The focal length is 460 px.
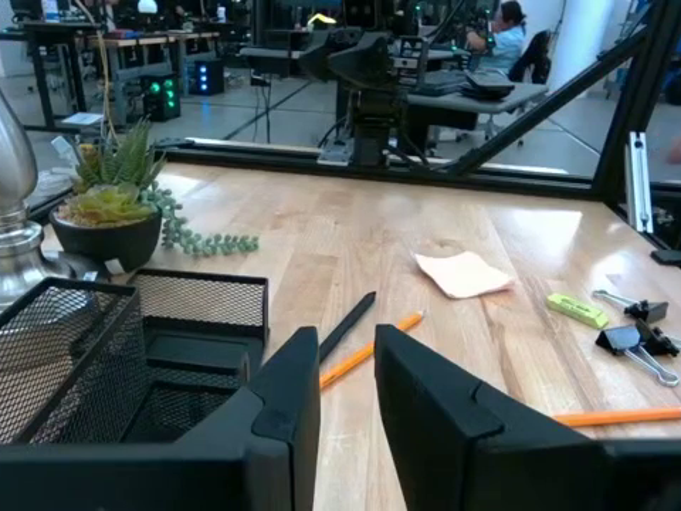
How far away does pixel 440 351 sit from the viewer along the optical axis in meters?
0.36

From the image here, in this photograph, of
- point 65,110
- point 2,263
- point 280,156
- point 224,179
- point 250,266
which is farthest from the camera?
point 65,110

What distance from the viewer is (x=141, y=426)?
0.834 feet

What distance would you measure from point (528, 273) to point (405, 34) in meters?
0.31

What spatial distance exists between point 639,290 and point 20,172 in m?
0.55

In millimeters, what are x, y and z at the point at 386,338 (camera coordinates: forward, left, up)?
(98, -9, -17)

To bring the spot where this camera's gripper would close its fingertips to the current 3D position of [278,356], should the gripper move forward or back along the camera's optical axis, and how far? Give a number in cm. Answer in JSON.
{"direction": "back", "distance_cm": 2.3}

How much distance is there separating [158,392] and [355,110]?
0.57m

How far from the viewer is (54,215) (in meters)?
0.39

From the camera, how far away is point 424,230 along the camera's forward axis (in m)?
0.58

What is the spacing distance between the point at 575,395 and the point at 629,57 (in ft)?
1.71

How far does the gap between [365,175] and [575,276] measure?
1.153 feet

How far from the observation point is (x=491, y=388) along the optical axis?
7.5 cm

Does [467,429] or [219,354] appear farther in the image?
[219,354]

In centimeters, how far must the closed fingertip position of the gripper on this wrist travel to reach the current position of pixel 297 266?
36.4

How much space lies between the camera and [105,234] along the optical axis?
0.39 m

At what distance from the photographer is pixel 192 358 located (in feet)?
1.07

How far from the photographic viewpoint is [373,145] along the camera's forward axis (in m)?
0.74

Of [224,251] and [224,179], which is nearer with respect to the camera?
[224,251]

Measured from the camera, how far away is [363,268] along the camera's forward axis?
1.560 feet

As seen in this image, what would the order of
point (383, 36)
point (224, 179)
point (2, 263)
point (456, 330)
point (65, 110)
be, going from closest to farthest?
point (2, 263)
point (456, 330)
point (383, 36)
point (224, 179)
point (65, 110)

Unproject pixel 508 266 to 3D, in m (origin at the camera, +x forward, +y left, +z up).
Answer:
(0.508, -0.178, -0.011)

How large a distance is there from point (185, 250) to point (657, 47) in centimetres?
64.5

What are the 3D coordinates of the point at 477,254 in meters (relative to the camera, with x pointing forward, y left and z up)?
(0.528, -0.151, 0.001)

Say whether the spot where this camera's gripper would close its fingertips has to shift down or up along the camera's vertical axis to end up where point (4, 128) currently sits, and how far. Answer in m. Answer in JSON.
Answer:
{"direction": "up", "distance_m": 0.104}

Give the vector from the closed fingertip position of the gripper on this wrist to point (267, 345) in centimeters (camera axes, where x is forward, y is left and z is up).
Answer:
(24.2, 5.7, -5.0)

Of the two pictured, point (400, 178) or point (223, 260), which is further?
point (400, 178)
